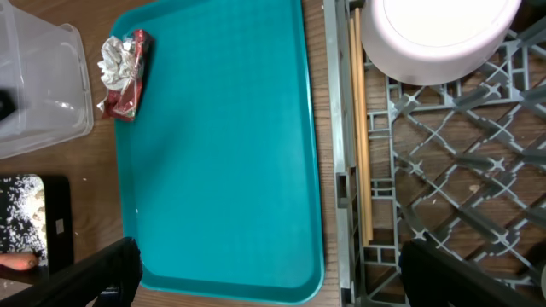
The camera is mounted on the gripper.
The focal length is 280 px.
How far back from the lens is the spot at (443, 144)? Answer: roughly 27.3 cm
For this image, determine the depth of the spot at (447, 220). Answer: roughly 27.9 cm
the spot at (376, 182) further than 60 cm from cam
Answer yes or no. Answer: no
